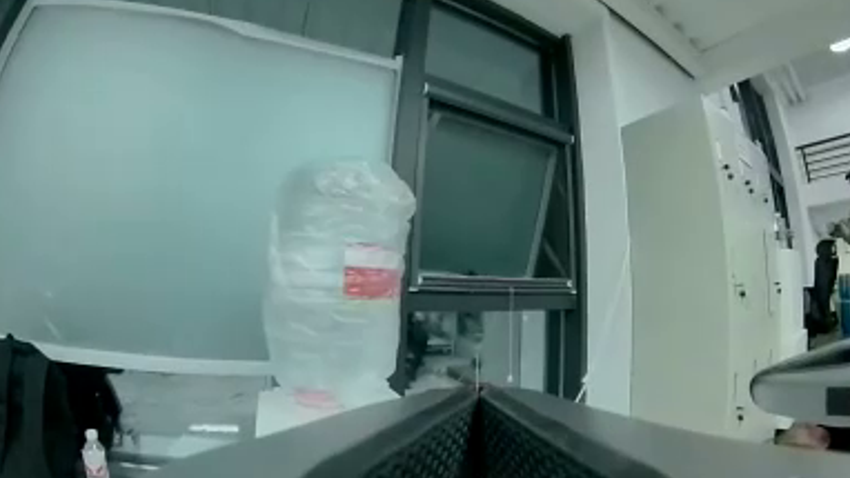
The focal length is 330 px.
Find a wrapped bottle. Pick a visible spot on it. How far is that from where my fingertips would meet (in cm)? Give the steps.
Where the fingertips would meet: pixel (492, 372), depth: about 11.0 cm
Wrapped bottle: pixel (339, 274), depth: about 54.5 cm
Ahead = object depth - fingertip depth = 54.5 - 11.0 = 43.5 cm
Right of the fingertips: about -22.9 cm
Down from the fingertips: about 4.3 cm
Distance = sqrt(ahead^2 + right^2 + down^2) = sqrt(43.5^2 + (-22.9)^2 + 4.3^2) = 49.3 cm
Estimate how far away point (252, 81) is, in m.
1.044
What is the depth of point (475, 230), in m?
1.460
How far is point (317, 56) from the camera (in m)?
1.183
